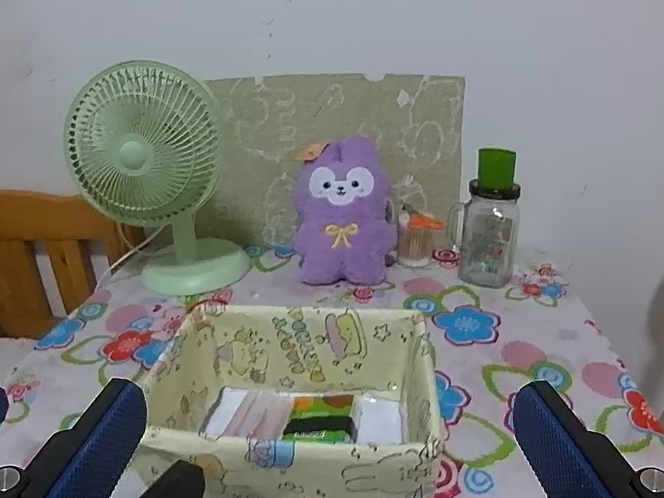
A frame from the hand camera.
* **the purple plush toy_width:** 125 millimetres
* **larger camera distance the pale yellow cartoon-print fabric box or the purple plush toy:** the purple plush toy
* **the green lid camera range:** 539 millimetres
